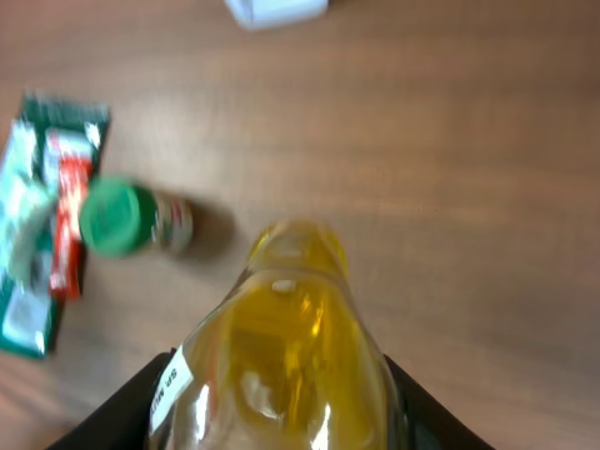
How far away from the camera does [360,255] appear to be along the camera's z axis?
346 millimetres

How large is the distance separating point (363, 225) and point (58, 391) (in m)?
0.374

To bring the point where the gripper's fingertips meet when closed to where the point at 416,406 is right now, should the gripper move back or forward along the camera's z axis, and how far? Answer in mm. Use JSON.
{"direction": "back", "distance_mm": 26}

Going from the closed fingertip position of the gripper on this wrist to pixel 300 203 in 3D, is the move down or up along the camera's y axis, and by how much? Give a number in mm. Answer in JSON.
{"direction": "up", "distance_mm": 54}

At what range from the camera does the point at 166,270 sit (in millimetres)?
397

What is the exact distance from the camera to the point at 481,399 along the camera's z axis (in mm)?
312

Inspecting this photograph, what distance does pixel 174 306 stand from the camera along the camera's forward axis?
392 millimetres

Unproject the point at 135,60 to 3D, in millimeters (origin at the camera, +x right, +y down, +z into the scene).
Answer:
(-181, -181, 432)

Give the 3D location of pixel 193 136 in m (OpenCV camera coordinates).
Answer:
(-0.108, -0.089, 0.402)

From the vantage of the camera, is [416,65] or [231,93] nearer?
[416,65]

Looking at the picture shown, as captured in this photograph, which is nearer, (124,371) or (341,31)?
(341,31)

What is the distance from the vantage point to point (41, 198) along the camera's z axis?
40.4 centimetres

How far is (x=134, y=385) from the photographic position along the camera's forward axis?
7.2cm

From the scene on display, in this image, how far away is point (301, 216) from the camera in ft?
1.190

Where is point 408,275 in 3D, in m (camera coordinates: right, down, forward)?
(0.087, 0.041, 0.334)

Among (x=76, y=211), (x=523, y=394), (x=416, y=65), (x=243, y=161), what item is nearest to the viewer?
(x=523, y=394)

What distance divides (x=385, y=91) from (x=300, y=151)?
8.9 cm

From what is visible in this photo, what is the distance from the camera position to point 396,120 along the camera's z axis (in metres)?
0.347

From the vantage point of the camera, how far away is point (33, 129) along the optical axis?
0.452m

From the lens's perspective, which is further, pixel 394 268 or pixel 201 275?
pixel 201 275

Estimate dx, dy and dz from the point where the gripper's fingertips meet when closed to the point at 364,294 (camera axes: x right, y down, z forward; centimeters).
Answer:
(5.9, 2.3, 24.7)

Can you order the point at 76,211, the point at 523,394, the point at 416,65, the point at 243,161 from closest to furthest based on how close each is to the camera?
the point at 523,394, the point at 416,65, the point at 243,161, the point at 76,211

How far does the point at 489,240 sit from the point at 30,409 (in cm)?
50.2

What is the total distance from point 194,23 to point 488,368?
417 mm

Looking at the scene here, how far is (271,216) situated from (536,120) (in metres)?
0.224

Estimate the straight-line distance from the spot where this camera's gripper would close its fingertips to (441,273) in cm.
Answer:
26.0

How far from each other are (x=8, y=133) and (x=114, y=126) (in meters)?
0.168
